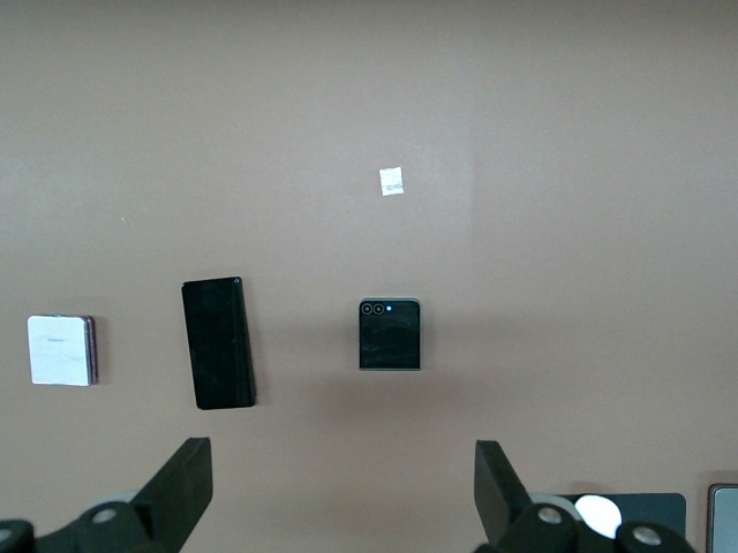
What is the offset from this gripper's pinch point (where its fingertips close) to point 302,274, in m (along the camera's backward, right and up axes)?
(-0.361, -0.072, 0.070)

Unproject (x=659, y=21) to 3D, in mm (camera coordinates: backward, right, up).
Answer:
(-472, 305, 277)

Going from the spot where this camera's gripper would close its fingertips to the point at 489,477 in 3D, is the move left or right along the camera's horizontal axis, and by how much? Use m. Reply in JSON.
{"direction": "right", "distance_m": 0.044}

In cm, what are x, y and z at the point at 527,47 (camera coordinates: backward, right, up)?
(-48.3, 16.9, 25.5)

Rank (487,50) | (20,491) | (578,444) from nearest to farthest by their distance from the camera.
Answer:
(487,50), (578,444), (20,491)

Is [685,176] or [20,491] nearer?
[685,176]

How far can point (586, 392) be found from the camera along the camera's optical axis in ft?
1.703

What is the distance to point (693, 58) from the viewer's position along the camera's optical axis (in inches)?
18.67

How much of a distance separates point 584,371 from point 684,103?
1.031ft

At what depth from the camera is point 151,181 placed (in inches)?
20.64

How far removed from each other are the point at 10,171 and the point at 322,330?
42.1cm

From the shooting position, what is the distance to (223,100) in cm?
50.9

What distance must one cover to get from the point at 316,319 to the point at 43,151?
1.258ft

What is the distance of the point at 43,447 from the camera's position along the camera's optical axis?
1.869 ft

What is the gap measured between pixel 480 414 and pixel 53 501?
559 mm

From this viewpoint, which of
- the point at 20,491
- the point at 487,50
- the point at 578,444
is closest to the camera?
the point at 487,50

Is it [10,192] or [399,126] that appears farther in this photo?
[10,192]

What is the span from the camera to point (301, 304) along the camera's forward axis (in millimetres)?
530

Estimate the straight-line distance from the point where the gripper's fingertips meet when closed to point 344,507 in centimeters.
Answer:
44.6

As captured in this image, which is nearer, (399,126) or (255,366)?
(399,126)

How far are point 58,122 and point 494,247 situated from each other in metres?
0.531

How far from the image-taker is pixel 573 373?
51.8 centimetres

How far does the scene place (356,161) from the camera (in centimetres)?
50.7

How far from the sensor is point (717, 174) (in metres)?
0.485

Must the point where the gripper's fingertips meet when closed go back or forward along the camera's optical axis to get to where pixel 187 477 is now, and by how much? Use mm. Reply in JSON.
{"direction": "back", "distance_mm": 33}

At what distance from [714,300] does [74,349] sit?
75.2 centimetres

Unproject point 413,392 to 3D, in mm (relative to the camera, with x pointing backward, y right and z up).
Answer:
(-532, 49, -132)
